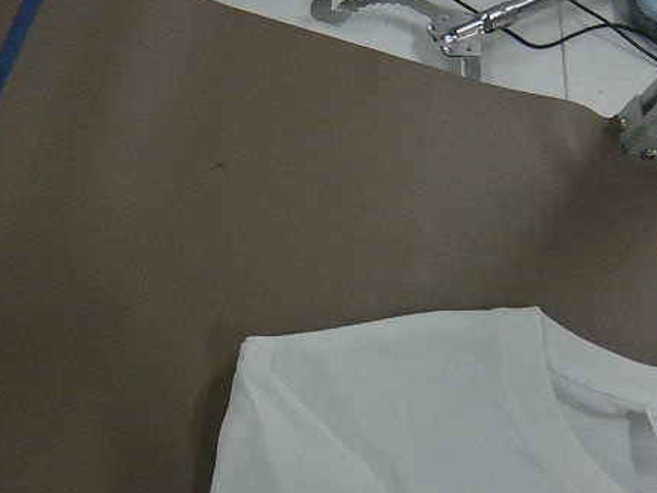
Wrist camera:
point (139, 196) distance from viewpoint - 349 millimeters.
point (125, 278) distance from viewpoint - 326 millimeters.
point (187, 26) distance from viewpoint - 412 millimeters.
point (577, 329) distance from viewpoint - 383 millimeters.
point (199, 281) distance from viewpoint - 336 millimeters.
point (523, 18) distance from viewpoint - 673 millimeters.
